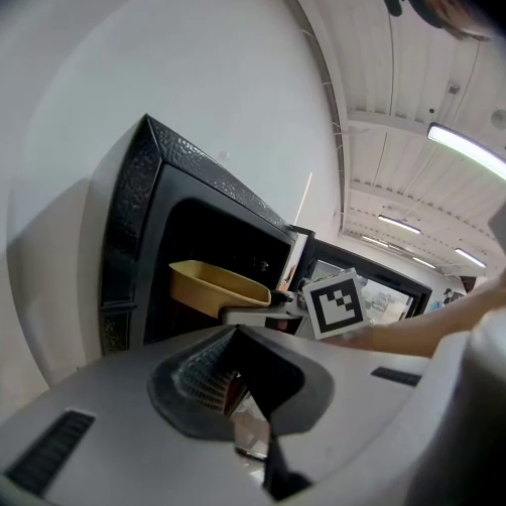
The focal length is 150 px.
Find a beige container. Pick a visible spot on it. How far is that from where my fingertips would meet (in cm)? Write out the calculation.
Where the fingertips would meet: pixel (243, 322), depth ≈ 11.0 cm
Beige container: pixel (204, 286), depth ≈ 20.2 cm
Forward = object depth - fingertip depth = 20.2 - 11.0 = 9.2 cm
Right of the fingertips ≈ -4.7 cm
Down from the fingertips ≈ -0.6 cm
Total distance = √(forward² + right² + down²) = √(9.2² + (-4.7)² + (-0.6)²) = 10.3 cm
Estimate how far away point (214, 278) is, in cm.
31.5
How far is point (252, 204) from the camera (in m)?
0.16
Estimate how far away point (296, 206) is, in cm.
123.6
